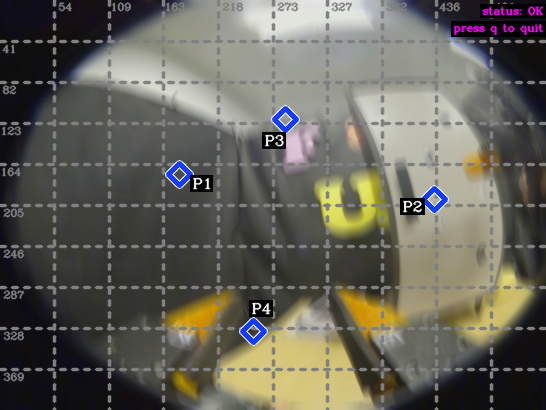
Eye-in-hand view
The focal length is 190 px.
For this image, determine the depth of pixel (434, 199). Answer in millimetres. 321
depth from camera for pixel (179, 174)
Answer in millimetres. 930
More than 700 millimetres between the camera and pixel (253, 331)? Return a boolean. True
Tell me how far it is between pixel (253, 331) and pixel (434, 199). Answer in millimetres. 1380
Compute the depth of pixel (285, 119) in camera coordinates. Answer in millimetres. 2934
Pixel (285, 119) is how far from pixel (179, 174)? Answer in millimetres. 2628
